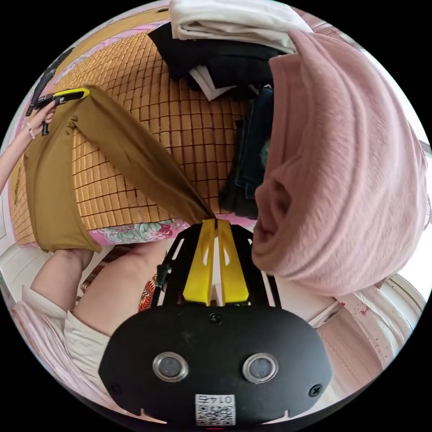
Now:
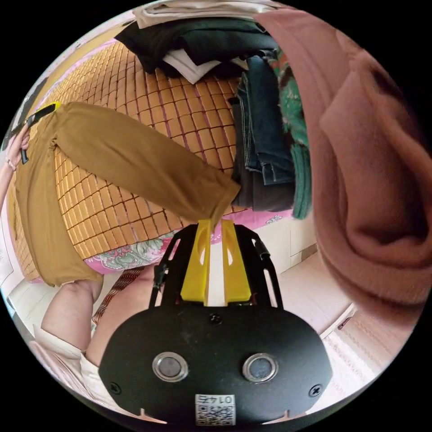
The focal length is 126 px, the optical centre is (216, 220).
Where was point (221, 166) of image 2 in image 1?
[218, 176]
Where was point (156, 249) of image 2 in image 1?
[155, 231]
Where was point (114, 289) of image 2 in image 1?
[104, 261]
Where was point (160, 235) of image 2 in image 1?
[160, 220]
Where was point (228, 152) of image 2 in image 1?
[225, 166]
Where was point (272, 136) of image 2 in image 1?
[255, 167]
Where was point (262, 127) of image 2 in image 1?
[251, 158]
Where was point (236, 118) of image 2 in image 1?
[238, 139]
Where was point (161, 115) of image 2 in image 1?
[178, 124]
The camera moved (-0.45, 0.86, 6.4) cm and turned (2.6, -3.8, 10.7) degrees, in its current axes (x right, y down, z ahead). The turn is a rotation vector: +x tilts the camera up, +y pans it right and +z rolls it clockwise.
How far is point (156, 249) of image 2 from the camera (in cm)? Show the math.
Match in image 1: (155, 231)
Lens distortion: too large to triangulate
Depth by eye ≈ 21.6 cm
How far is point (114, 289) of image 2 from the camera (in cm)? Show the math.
Match in image 1: (104, 261)
Lens distortion: too large to triangulate
Depth by eye ≈ 40.5 cm
